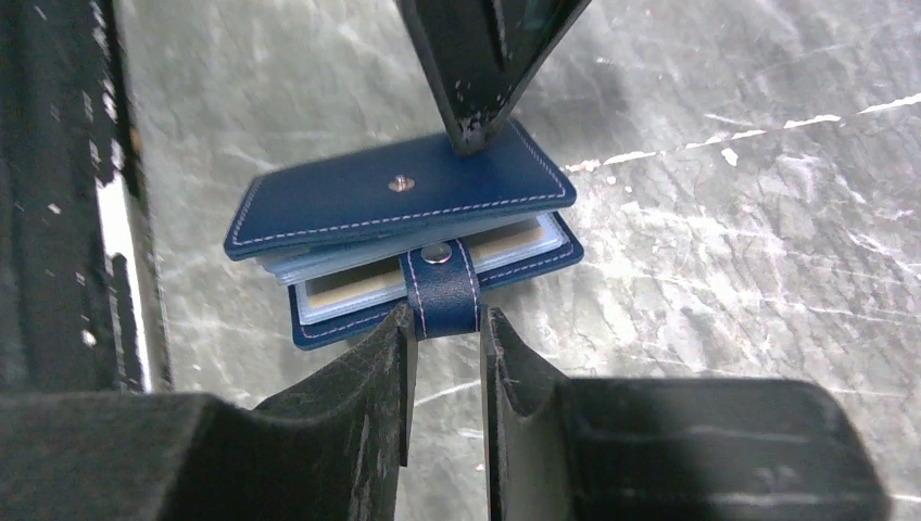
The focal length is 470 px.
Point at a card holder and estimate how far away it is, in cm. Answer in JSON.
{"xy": [337, 214], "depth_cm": 14.2}
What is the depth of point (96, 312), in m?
0.18
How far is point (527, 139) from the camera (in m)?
0.17
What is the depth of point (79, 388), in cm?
17.7
